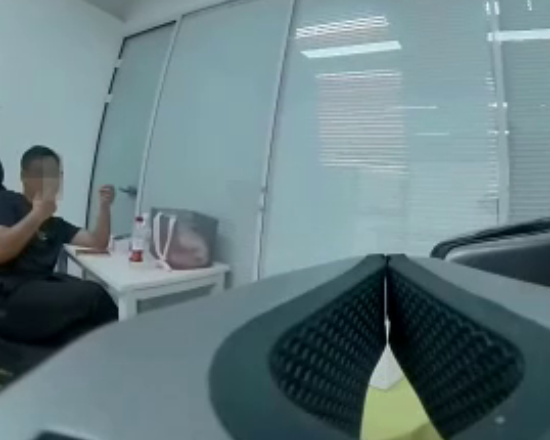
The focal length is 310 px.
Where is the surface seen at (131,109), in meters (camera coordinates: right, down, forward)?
(-1.206, -0.808, 2.481)

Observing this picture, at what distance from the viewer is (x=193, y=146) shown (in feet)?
6.456

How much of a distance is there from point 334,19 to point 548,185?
4.276ft

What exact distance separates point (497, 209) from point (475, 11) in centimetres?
88.4

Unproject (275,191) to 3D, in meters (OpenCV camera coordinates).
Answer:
(-0.002, -0.140, 1.604)

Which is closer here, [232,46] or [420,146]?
[420,146]

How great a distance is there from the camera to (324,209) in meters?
1.442

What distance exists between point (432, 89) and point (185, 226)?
1341 millimetres

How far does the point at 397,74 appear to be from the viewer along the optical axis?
1.173 metres

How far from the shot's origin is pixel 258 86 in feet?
5.427

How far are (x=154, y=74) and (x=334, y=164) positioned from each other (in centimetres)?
176.0

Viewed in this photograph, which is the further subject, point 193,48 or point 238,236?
point 193,48

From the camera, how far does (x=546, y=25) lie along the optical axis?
730mm

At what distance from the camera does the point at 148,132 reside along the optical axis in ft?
7.398

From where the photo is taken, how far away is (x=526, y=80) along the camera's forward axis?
0.830 m

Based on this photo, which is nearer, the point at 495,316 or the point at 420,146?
the point at 495,316

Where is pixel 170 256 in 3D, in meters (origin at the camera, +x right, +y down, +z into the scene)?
(-0.496, 0.185, 1.603)

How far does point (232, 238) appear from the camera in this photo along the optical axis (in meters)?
1.782

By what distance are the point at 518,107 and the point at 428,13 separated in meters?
0.621

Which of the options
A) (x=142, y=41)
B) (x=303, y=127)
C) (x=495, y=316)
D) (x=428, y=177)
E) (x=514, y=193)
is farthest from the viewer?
(x=142, y=41)

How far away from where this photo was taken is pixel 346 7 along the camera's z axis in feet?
4.280

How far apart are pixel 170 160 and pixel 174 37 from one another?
37.73 inches

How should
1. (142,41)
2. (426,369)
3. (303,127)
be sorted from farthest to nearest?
1. (142,41)
2. (303,127)
3. (426,369)
